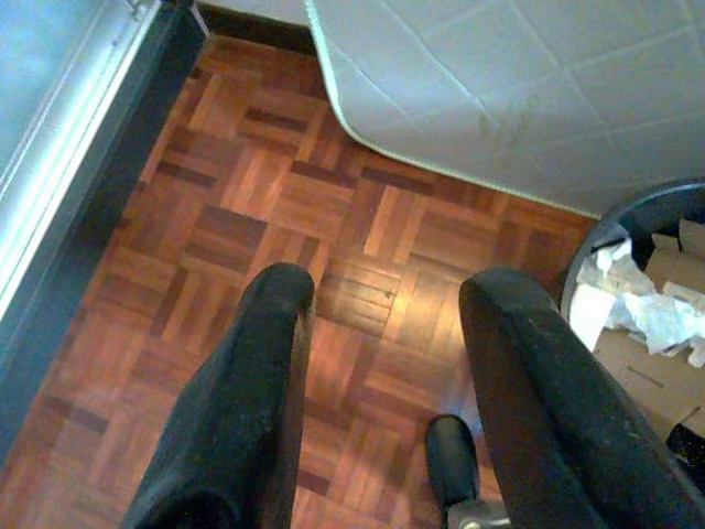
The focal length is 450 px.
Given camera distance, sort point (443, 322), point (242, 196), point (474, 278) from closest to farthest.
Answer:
point (474, 278), point (443, 322), point (242, 196)

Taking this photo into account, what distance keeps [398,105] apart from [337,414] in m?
0.461

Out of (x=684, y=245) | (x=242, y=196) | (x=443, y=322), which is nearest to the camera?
(x=684, y=245)

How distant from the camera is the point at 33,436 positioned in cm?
73.8

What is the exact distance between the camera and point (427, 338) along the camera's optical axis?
2.289 ft

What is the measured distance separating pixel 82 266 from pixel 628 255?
832 millimetres

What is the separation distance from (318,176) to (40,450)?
0.645 m

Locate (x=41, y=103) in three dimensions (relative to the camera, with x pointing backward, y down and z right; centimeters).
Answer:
(-70.1, -25.1, -49.4)

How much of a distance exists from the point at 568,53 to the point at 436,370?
456 millimetres

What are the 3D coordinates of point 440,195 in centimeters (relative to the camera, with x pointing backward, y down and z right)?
(-74.6, -11.1, 13.9)

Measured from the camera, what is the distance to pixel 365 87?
58.8 centimetres

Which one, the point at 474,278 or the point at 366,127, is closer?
the point at 474,278

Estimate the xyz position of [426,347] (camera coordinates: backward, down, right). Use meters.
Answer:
(-0.695, 0.131, 0.109)

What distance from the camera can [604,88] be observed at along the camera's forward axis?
0.445 meters

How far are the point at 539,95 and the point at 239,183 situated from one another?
51.4cm

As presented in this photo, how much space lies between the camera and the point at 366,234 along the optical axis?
747mm

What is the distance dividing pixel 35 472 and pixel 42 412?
3.62 inches

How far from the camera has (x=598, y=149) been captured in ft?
1.765

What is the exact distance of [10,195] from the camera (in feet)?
2.261

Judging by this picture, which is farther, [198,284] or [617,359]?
[198,284]

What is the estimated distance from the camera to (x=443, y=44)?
0.462 metres

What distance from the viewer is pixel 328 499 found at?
66.4 centimetres
